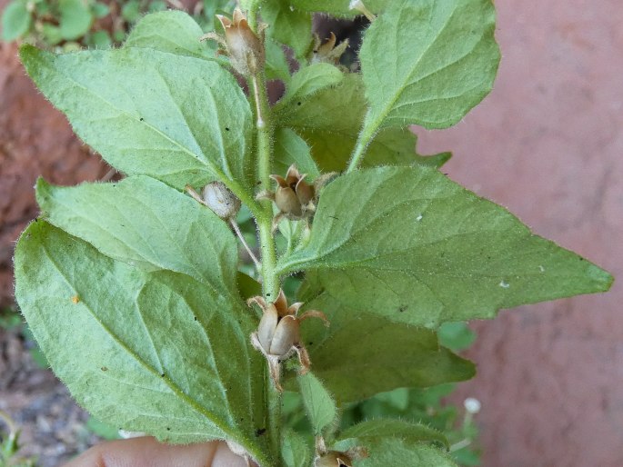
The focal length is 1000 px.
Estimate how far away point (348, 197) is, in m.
0.152
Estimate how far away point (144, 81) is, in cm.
16.2
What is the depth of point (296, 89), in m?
0.167
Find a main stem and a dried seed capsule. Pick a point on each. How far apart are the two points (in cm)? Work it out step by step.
Main stem: at (267, 247), depth ≈ 16.5 cm
Dried seed capsule: at (281, 333), depth ≈ 15.1 cm
Difference across the image ≈ 1.3 cm
Depth difference = 16.5 - 15.1 = 1.4 cm
Distance = sqrt(difference across the image^2 + depth difference^2) = sqrt(1.3^2 + 1.4^2) = 1.9 cm
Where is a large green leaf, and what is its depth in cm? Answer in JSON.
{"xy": [431, 251], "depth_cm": 15.3}
